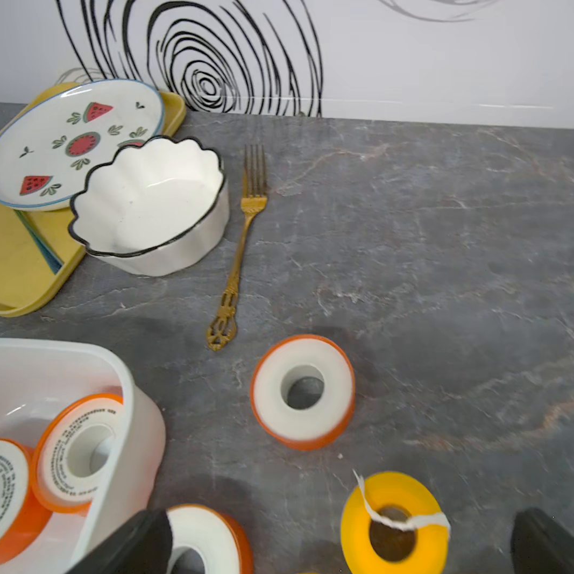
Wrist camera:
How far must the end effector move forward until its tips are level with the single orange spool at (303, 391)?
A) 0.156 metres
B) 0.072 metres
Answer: A)
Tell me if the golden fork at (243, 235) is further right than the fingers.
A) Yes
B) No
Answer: B)
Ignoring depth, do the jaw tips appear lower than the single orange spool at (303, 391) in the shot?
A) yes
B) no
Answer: A)
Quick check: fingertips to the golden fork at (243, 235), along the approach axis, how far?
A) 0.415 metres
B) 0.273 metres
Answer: B)
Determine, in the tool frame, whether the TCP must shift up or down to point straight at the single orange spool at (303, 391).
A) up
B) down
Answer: B)
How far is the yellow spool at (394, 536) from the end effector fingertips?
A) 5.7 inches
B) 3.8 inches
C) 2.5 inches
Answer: A)
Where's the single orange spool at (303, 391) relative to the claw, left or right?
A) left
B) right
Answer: A)
